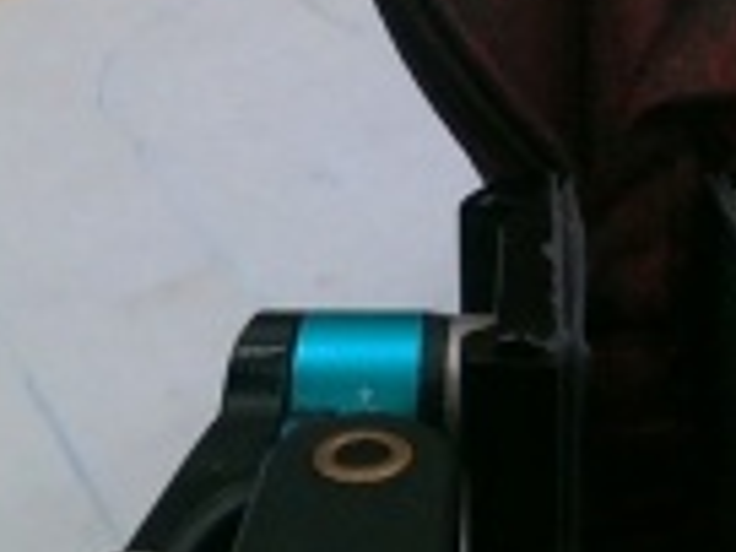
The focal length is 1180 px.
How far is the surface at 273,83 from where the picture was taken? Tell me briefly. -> The surface at 273,83 lies at roughly 344 mm from the camera.
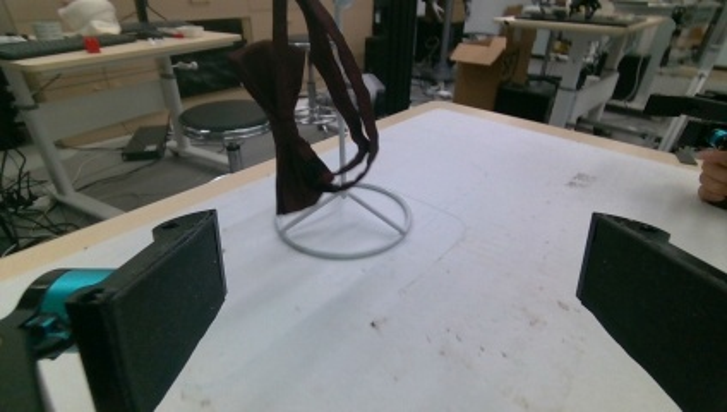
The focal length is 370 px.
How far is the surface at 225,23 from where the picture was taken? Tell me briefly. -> The surface at 225,23 lies at roughly 2338 mm from the camera.
